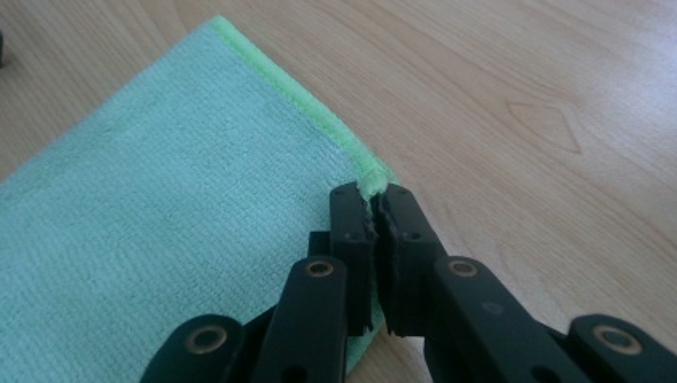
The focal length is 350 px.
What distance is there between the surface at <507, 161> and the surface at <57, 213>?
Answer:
The direct distance between the surface at <507, 161> and the surface at <57, 213> works out to 0.143m.
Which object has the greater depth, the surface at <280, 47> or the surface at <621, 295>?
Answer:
Of the surface at <280, 47> and the surface at <621, 295>, the one sitting further away is the surface at <280, 47>.
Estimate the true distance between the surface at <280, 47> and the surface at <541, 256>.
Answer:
Measured in 3D, the distance from the surface at <280, 47> to the surface at <541, 256> is 0.127m.
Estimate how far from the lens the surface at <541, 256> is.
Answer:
The distance from the camera to the surface at <541, 256> comes out to 0.113m.
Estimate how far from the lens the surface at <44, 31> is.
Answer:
Looking through the camera, the surface at <44, 31> is about 0.152m away.
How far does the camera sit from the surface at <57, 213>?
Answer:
Relative to the camera, the surface at <57, 213> sits at a depth of 0.096m.
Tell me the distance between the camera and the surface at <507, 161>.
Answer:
The distance between the lens and the surface at <507, 161> is 0.126m.
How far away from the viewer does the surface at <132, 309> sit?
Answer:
Along the camera's viewing axis, the surface at <132, 309> is 0.087m out.
